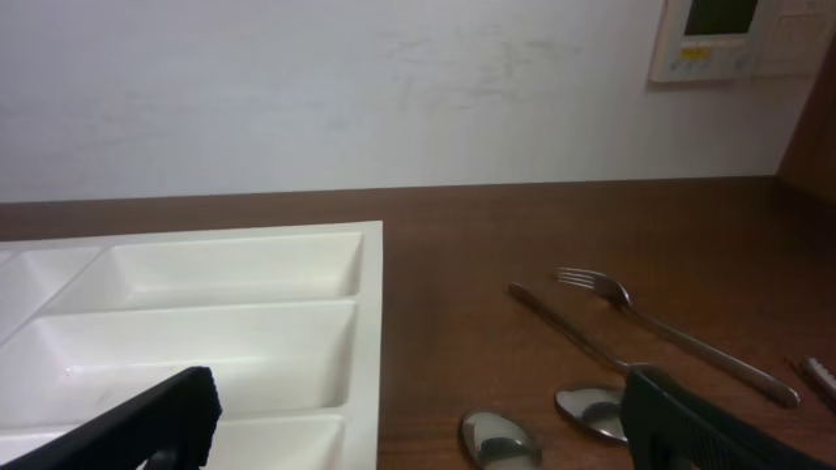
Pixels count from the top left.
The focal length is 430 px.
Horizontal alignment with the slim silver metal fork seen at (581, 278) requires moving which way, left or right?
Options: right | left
right
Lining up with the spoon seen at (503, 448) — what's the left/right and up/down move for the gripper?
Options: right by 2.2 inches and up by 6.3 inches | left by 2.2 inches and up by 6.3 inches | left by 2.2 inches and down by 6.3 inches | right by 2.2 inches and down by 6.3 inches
right by 2.2 inches and down by 6.3 inches
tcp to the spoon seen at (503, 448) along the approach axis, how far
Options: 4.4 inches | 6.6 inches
4.4 inches
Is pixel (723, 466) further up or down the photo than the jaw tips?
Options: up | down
down
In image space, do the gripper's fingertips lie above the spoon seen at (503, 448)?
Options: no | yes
yes
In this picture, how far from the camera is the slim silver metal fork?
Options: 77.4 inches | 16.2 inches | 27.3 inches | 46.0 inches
16.2 inches
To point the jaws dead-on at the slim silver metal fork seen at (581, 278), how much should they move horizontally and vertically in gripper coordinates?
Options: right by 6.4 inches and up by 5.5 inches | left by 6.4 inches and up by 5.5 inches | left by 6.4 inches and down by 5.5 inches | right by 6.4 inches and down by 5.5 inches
right by 6.4 inches and down by 5.5 inches
